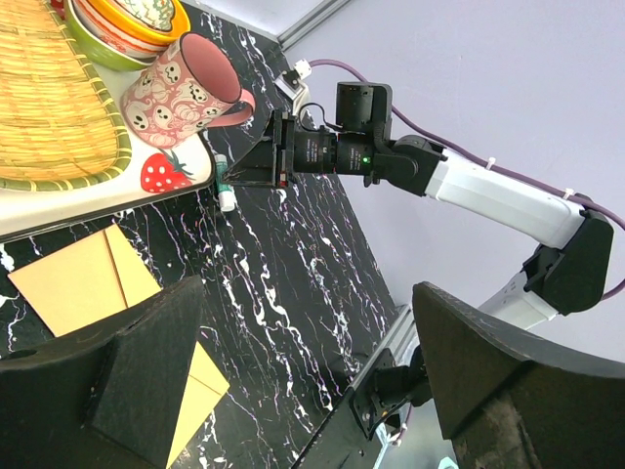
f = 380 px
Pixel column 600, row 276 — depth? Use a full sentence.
Pixel column 600, row 276 appears at a camera distance of 43.7 centimeters.
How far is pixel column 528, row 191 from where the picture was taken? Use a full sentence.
The camera is separated from pixel column 528, row 191 by 44.8 centimeters.
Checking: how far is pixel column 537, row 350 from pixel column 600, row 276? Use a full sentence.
Measured point to point, pixel column 537, row 350 and pixel column 600, row 276 are 45.6 centimeters apart.
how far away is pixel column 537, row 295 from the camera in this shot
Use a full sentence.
The depth at pixel column 537, row 295 is 48.0 centimeters.
